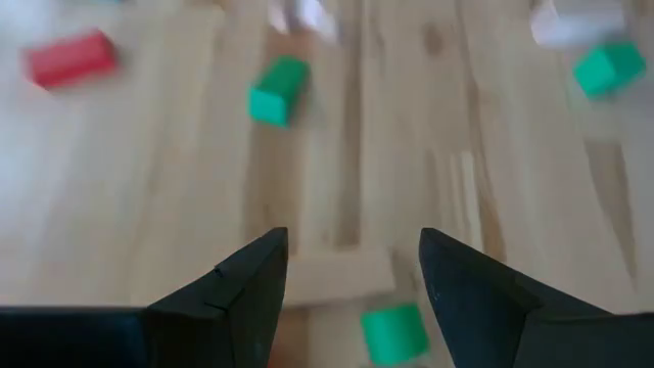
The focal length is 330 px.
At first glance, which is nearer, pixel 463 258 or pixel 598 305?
pixel 463 258

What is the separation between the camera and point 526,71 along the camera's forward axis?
294 millimetres

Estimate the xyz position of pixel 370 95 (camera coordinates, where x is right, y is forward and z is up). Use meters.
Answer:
(0.034, 0.279, 0.077)

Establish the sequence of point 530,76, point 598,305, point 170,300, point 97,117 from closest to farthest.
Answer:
point 170,300 < point 598,305 < point 97,117 < point 530,76

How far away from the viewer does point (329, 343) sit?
0.212 metres

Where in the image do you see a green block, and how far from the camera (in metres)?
[394,332], 0.200 metres

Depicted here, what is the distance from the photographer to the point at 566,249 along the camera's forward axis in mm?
239

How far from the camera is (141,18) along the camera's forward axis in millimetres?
299

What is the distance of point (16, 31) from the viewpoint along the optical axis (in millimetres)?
288

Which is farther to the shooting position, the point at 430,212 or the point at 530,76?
the point at 530,76

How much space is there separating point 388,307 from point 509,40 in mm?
266

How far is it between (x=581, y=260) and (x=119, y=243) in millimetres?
330

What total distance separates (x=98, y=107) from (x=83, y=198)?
0.255ft

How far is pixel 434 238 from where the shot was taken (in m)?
0.097

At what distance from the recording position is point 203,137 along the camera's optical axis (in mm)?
259

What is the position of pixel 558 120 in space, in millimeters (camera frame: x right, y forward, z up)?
(194, 277, 57)

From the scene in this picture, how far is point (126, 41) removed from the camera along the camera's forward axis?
289 millimetres

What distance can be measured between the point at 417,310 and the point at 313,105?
0.173 m
